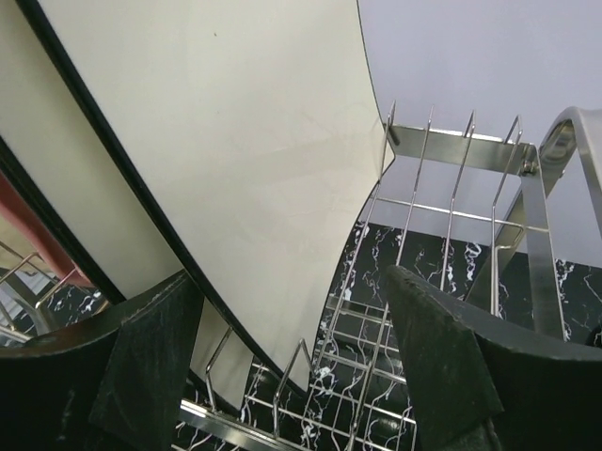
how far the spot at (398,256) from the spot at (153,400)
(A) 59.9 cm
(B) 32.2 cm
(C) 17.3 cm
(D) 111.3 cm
(A) 59.9 cm
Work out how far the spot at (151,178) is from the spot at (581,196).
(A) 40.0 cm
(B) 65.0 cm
(B) 65.0 cm
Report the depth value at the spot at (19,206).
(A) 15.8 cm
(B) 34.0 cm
(A) 15.8 cm
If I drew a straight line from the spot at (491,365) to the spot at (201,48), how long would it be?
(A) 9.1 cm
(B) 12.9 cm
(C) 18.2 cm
(B) 12.9 cm
